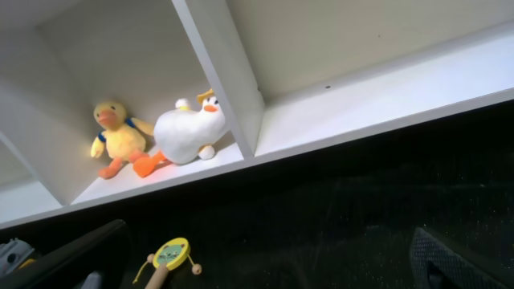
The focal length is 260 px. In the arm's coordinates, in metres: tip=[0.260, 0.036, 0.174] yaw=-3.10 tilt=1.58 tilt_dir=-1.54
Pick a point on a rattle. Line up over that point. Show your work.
Rattle: pixel (168, 257)
Going straight down, the gripper lands: below the picture
Offset right in the picture: about -0.187 m
Offset up in the picture: about 0.159 m
Picture right, in the arm's axes = (cos(yaw), sin(yaw)) = (cos(-3.10), sin(-3.10)) = (-0.999, -0.042)
Picture up, in the arm's axes = (-sin(yaw), cos(yaw)) = (0.042, -0.999)
Move = offset right * picture right + offset up * picture up = -0.187 * (-0.999, -0.042) + 0.159 * (0.042, -0.999) = (0.193, -0.151) m
Target = tip + move = (0.260, 0.036) + (0.193, -0.151) = (0.453, -0.115) m
Length of the move = sqrt(0.193^2 + (-0.151)^2) = 0.245 m
Lined up to begin with (within 0.02 m)? 0.245 >= 0.02, so no
